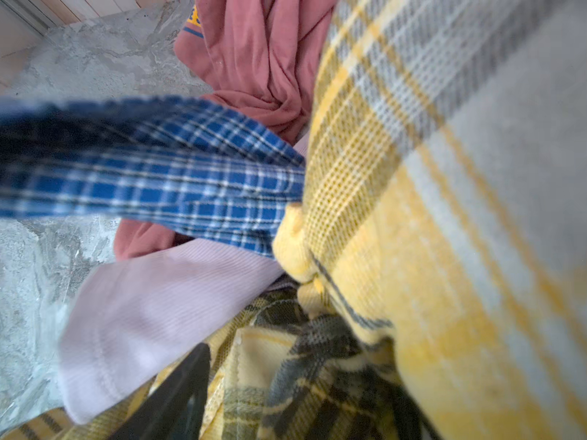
How far back from the lens is the spot at (155, 181)? Round it.
0.08 meters.
Depth estimate for the spot at (289, 15), please. Round it.
0.15 meters.
How far back is the spot at (180, 352) relative to the spot at (182, 395), as seen by the camera? Round it.
0.04 meters.
What's the range from the camera to the spot at (283, 409)? Round it.
0.07 meters.
please estimate depth for the spot at (40, 364)
Round it.
0.22 meters.
Tell me the distance from the viewpoint to the spot at (24, 399). Round it.
0.21 meters.
What is the Euclidean distance between the spot at (180, 352) and the spot at (155, 181)? Round it.
0.08 meters.
